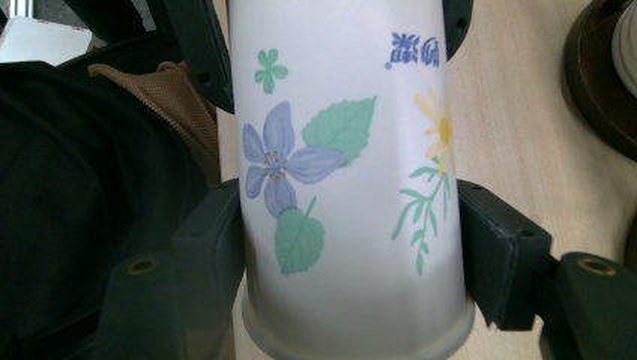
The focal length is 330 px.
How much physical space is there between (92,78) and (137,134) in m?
0.084

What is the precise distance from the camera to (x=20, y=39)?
0.777 m

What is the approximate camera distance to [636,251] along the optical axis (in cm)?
13.9

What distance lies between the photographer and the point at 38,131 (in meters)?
0.227

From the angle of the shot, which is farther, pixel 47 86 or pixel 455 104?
pixel 47 86

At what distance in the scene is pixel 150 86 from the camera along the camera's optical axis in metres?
0.277

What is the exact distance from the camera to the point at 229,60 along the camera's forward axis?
8.0cm

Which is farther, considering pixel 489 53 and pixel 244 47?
pixel 489 53

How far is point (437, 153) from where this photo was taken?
0.061 meters

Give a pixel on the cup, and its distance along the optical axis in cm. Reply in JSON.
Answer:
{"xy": [338, 150], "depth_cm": 5.6}

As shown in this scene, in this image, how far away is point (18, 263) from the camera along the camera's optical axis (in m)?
0.186

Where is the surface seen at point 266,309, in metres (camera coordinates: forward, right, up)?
(0.065, -0.010, -0.026)

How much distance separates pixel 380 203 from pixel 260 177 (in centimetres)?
2.3

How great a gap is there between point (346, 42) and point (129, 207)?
0.746ft

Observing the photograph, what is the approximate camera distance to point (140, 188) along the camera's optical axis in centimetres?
23.7

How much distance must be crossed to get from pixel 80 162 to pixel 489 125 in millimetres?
259

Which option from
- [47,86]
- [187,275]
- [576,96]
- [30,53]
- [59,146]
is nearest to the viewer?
[187,275]

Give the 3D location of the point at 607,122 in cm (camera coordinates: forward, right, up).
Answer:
(14.7, 13.1, 2.6)
